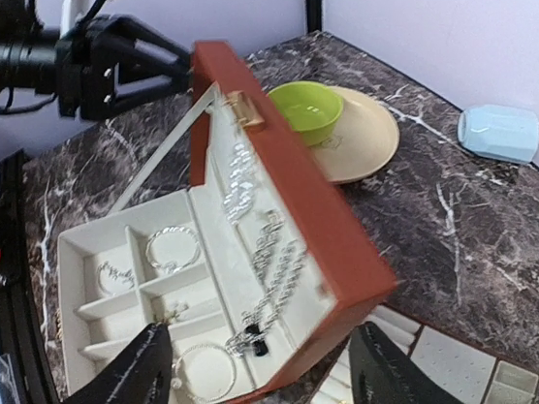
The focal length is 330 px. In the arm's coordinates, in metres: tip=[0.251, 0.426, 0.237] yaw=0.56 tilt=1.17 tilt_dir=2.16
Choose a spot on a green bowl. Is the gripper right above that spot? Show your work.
Green bowl: pixel (310, 106)
Where the gripper would land: (277, 383)
Gap right in the picture ≈ 0.060 m
Gap up in the picture ≈ 0.378 m
Picture right, in the arm's axes = (cos(yaw), sin(yaw)) = (cos(0.56), sin(0.56)) = (0.847, 0.531)
Picture up, in the arm's axes = (-sin(yaw), cos(yaw)) = (-0.531, 0.847)
Move = gap right × picture right + gap up × picture up = 0.060 × (0.847, 0.531) + 0.378 × (-0.531, 0.847) = (-0.150, 0.352) m
Target = tip + move = (0.251, 0.426) + (-0.150, 0.352) = (0.101, 0.778) m
Length of the move = √((-0.150)² + 0.352²) = 0.383 m
Lined up (within 0.02 m)? 0.383 ≥ 0.02, so no
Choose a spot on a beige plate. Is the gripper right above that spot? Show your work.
Beige plate: pixel (362, 144)
Where the gripper would land: (277, 383)
Gap right in the picture ≈ 0.127 m
Gap up in the picture ≈ 0.308 m
Picture right, in the arm's axes = (cos(yaw), sin(yaw)) = (cos(0.56), sin(0.56)) = (0.847, 0.531)
Picture up, in the arm's axes = (-sin(yaw), cos(yaw)) = (-0.531, 0.847)
Move = gap right × picture right + gap up × picture up = 0.127 × (0.847, 0.531) + 0.308 × (-0.531, 0.847) = (-0.056, 0.328) m
Target = tip + move = (0.251, 0.426) + (-0.056, 0.328) = (0.195, 0.754) m
Length of the move = √((-0.056)² + 0.328²) = 0.333 m
Lined up (within 0.02 m)? 0.333 ≥ 0.02, so no
